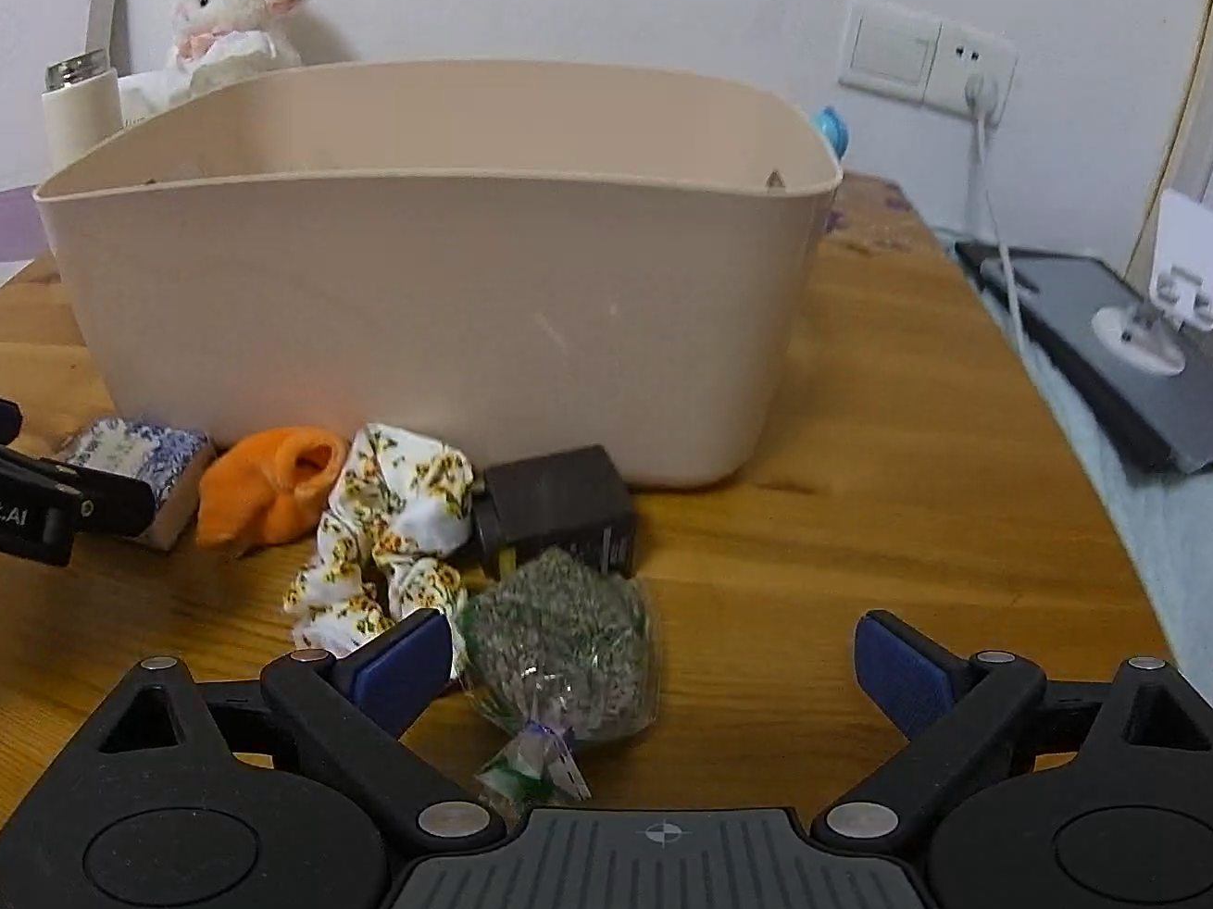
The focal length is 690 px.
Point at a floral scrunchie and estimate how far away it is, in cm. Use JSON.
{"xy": [390, 541], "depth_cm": 18.8}
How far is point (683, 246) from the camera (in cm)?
17.5
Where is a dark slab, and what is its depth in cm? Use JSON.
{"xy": [1161, 407], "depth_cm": 44.0}
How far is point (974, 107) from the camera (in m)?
0.57
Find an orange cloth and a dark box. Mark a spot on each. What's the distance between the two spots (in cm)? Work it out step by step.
Orange cloth: at (269, 490), depth ≈ 19.7 cm
Dark box: at (566, 513), depth ≈ 19.8 cm
Gap across the image ≈ 9.9 cm
Depth gap = 19.8 - 19.7 = 0.1 cm
Distance = √(gap across the image² + depth gap²) = √(9.9² + 0.1²) = 9.9 cm
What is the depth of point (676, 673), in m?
0.20
